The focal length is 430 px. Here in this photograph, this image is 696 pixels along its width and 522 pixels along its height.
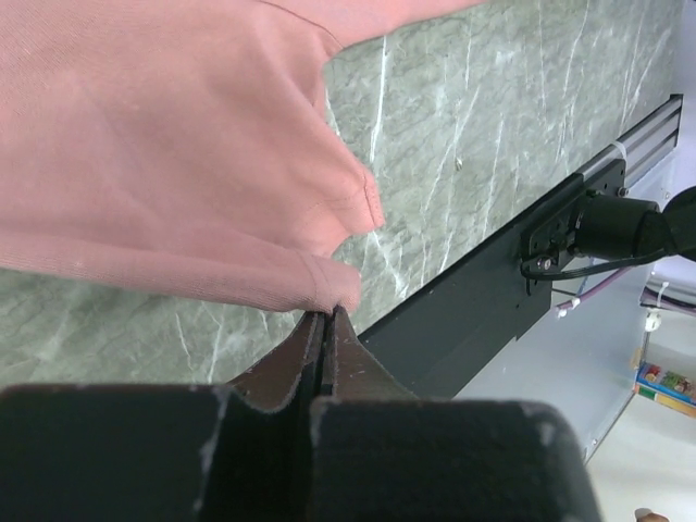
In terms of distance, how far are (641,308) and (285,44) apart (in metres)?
0.75

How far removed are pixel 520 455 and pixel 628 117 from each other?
0.56 metres

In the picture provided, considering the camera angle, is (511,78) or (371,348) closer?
(371,348)

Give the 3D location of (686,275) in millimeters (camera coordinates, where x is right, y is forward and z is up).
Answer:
(522, 646, -18)

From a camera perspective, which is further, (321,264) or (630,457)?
(630,457)

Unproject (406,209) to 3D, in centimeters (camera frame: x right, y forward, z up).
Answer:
(3.9, 27.6, 3.5)

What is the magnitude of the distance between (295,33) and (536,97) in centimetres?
23.3

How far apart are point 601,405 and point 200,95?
0.78 m

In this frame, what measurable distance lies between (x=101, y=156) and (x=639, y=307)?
0.79 m

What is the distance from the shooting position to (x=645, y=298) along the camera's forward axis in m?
0.68

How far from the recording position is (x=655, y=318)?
741 mm

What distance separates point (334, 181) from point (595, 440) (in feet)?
2.54

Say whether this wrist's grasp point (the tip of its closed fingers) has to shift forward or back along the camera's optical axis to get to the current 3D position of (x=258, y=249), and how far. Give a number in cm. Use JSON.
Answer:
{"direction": "forward", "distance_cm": 3.3}

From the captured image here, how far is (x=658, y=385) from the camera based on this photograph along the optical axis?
793mm

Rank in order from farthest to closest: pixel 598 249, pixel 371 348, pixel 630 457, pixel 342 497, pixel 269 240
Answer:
1. pixel 630 457
2. pixel 598 249
3. pixel 371 348
4. pixel 269 240
5. pixel 342 497

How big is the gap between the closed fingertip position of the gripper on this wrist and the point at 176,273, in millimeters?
66

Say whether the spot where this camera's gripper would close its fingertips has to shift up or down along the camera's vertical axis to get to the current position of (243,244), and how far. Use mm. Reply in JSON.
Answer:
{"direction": "up", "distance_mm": 26}

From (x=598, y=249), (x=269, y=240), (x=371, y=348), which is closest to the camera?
(x=269, y=240)

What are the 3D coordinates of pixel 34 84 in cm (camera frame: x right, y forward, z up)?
(-10.5, 14.2, 6.1)

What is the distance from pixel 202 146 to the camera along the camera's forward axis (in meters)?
0.18

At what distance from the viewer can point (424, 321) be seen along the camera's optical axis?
12.44 inches

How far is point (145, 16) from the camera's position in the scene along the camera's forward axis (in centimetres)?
15.7

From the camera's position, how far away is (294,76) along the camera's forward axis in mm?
194

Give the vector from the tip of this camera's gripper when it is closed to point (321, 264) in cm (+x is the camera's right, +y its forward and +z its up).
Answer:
(-0.4, 2.4, 1.7)

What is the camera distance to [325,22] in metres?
0.20

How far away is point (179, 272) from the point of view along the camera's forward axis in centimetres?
16.9
